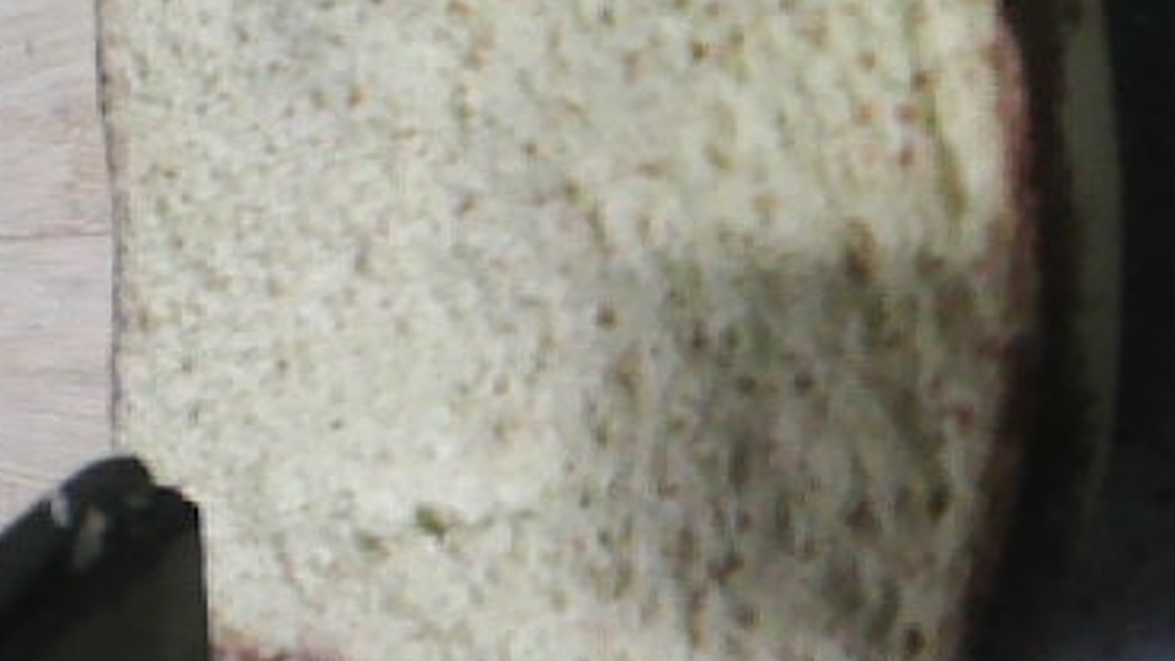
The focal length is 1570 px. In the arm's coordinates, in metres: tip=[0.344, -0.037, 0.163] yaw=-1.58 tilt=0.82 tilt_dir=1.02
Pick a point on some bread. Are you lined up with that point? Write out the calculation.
Bread: pixel (579, 161)
Going straight down, the gripper lands at: (873, 512)
Gap right in the image ≈ -0.033 m
Gap up in the image ≈ 0.031 m
Image right, in the arm's axes = (cos(yaw), sin(yaw)) = (cos(-1.58), sin(-1.58)) = (-0.009, -1.000)
Image up, in the arm's axes = (-sin(yaw), cos(yaw)) = (1.000, -0.009)
Move = gap right · image right + gap up · image up = -0.033 · (-0.009, -1.000) + 0.031 · (1.000, -0.009) = (0.031, 0.033) m
New position = tip + move = (0.344, -0.037) + (0.031, 0.033) = (0.375, -0.004) m
Length of the move = √(0.031² + 0.033²) = 0.045 m
Lined up (within 0.02 m)? 0.045 ≥ 0.02, so no
